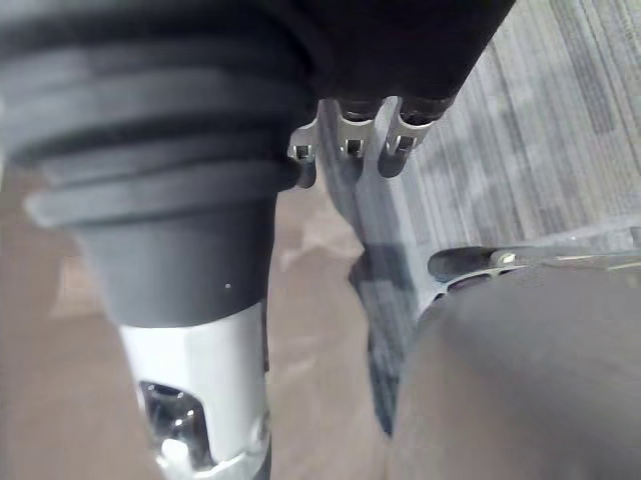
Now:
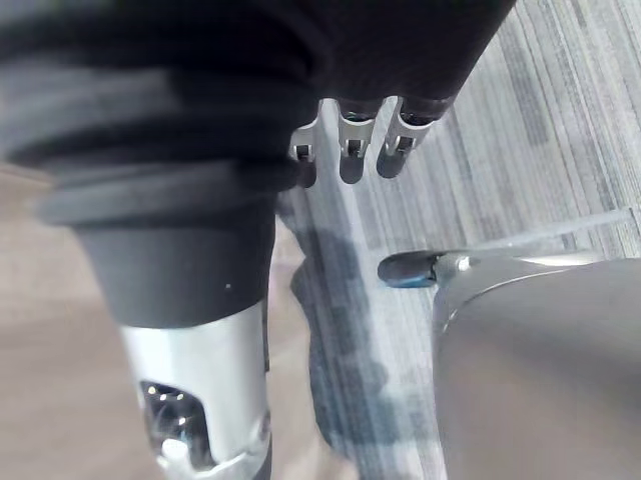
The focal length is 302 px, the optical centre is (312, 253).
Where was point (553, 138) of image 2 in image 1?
[620, 126]
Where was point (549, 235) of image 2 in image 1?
[616, 228]
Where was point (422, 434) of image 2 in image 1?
hidden
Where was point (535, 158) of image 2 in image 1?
[601, 148]
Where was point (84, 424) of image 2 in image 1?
hidden
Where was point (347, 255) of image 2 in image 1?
[395, 250]
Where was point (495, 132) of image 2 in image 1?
[556, 121]
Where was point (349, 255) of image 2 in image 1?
[396, 250]
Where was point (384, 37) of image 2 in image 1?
on the gripper
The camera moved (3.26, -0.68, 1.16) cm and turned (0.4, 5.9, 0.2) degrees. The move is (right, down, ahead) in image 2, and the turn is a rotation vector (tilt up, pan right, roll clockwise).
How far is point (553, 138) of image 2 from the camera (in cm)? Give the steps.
Same point in image 1: (620, 126)
Lens distortion: too large to triangulate
Depth by eye ≈ 50.2 cm
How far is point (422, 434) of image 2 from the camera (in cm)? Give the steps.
Same point in image 1: hidden, so can't triangulate
Depth by eye ≈ 54.3 cm
